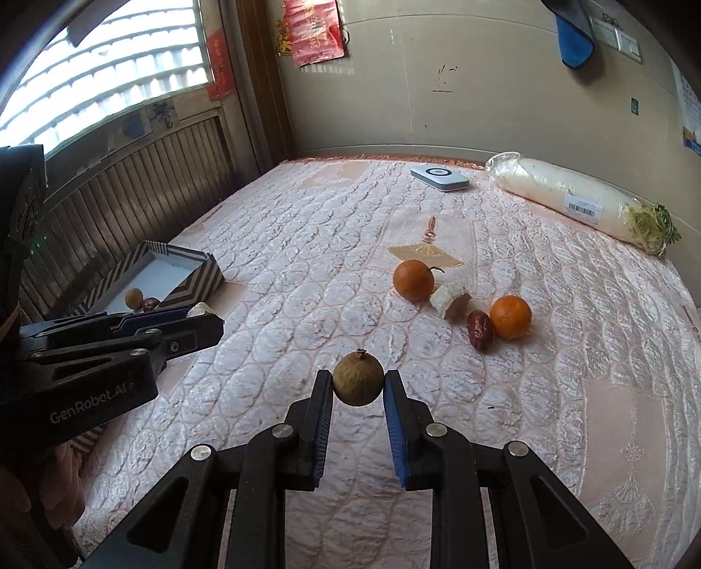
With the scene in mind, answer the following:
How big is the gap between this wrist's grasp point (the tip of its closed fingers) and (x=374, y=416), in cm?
3.7

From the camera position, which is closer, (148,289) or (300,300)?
(300,300)

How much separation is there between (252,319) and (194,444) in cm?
11.6

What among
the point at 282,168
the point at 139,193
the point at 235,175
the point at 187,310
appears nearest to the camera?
the point at 187,310

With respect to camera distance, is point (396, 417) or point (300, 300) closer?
point (396, 417)

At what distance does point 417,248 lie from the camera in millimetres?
263

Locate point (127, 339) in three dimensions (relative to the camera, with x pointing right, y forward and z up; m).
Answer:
(-0.094, 0.083, -0.012)

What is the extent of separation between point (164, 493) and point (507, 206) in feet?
1.363

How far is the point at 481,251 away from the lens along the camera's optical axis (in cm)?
24.8

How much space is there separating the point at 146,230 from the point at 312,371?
0.525 metres

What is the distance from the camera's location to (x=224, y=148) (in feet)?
1.831

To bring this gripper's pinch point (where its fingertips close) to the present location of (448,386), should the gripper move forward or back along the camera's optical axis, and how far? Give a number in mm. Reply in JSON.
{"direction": "forward", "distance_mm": 27}

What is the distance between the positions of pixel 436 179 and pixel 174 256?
1.273 feet

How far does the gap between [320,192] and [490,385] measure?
1.234ft

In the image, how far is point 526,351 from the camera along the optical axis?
16.4 centimetres

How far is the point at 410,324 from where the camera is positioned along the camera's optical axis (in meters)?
0.198

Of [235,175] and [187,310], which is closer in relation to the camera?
[187,310]

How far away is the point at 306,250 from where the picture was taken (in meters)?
0.286

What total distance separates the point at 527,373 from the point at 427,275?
103mm

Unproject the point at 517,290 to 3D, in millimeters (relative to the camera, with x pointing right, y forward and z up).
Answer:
(145, 205, 18)

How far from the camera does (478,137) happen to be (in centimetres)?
53.5

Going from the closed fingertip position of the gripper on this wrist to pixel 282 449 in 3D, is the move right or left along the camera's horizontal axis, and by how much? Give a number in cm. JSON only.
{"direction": "left", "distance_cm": 2.2}

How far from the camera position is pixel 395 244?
27.2cm

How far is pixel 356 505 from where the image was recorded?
116 millimetres

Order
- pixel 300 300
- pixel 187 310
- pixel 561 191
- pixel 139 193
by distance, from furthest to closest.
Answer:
pixel 139 193 → pixel 561 191 → pixel 300 300 → pixel 187 310

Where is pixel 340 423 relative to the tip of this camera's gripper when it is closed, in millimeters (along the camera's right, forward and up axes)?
(-8, 23, -31)

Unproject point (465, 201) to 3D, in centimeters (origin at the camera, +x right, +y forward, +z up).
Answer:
(15.7, 32.9, 15.1)
